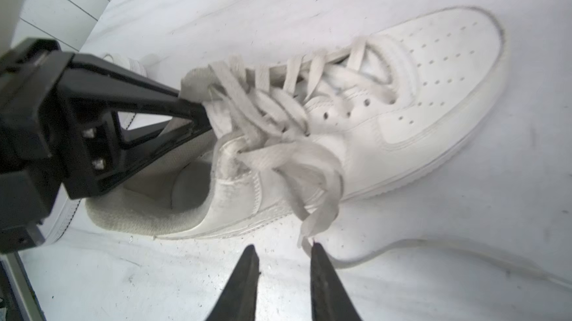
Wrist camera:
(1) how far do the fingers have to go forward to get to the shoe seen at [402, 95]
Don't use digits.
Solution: seven centimetres
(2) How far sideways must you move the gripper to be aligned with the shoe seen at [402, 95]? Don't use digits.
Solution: seven centimetres to the right
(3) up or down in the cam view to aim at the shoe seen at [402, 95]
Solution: up
